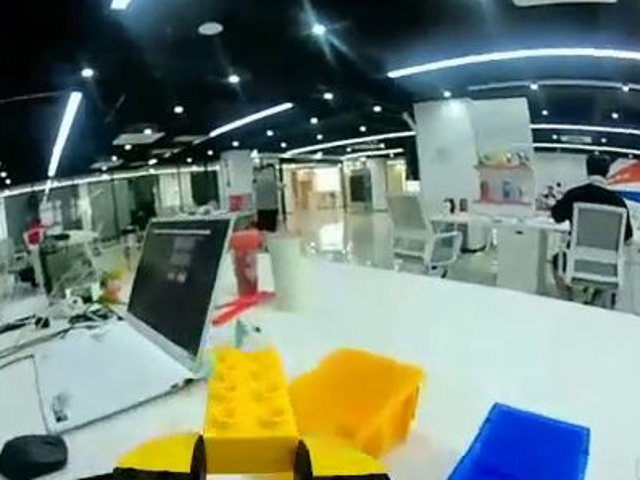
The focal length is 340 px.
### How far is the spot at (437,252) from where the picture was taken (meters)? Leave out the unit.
2.645

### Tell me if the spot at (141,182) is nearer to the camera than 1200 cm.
Yes.

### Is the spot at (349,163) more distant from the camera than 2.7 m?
Yes.

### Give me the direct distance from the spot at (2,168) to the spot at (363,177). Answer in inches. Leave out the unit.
241.3

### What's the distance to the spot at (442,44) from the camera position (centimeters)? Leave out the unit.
312.6

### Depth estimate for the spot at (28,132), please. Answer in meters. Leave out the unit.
3.394

